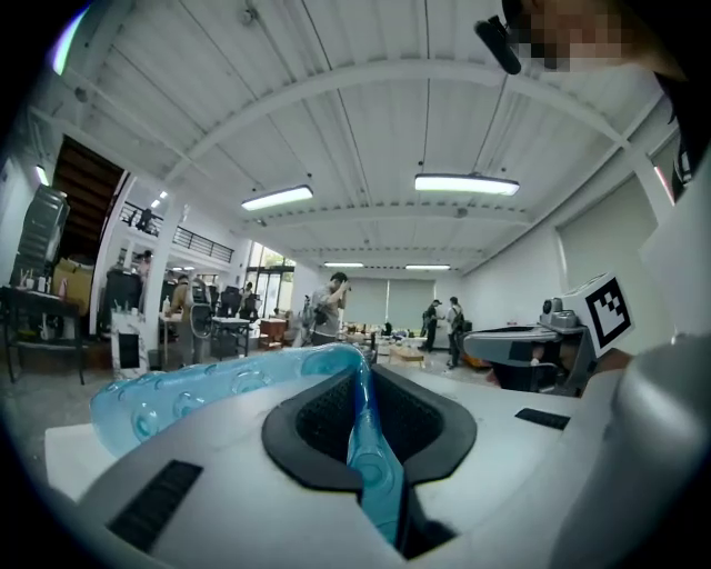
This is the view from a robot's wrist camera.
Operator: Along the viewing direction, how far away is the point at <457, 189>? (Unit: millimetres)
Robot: 1490
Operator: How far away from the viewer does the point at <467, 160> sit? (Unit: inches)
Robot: 57.0
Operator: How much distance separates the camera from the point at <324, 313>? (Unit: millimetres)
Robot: 1876
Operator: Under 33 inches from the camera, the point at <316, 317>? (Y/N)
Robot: N.
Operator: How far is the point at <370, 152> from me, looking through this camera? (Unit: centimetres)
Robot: 155.7
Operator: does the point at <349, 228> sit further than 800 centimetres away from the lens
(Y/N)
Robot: N.
